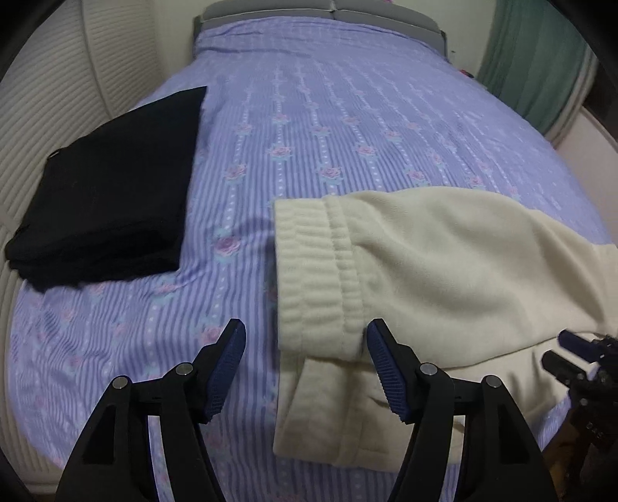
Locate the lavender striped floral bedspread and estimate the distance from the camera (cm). (x=309, y=116), 30 centimeters
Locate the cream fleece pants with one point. (x=425, y=263)
